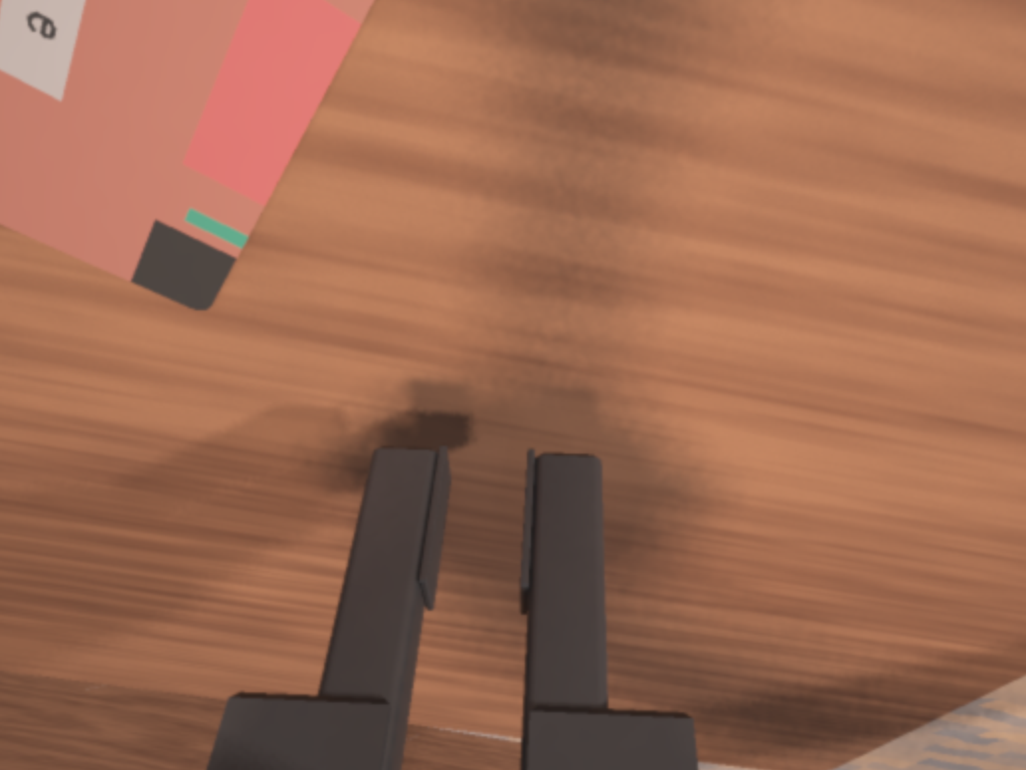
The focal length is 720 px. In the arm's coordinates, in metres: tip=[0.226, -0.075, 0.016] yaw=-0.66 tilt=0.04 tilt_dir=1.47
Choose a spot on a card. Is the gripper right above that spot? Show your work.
Card: at (128, 28)
Spot straight below the gripper: (499, 374)
Offset right in the image ≈ -0.050 m
Offset up in the image ≈ 0.069 m
Image right, in the arm's axes = (cos(yaw), sin(yaw)) = (cos(-0.66), sin(-0.66)) = (0.790, -0.613)
Image up, in the arm's axes = (-sin(yaw), cos(yaw)) = (0.613, 0.790)
Move = offset right × image right + offset up × image up = -0.050 × (0.790, -0.613) + 0.069 × (0.613, 0.790) = (0.003, 0.085) m
Target = tip + move = (0.226, -0.075) + (0.003, 0.085) = (0.229, 0.010) m
Length of the move = √(0.003² + 0.085²) = 0.085 m
Lined up (within 0.02 m)? 0.085 ≥ 0.02, so no
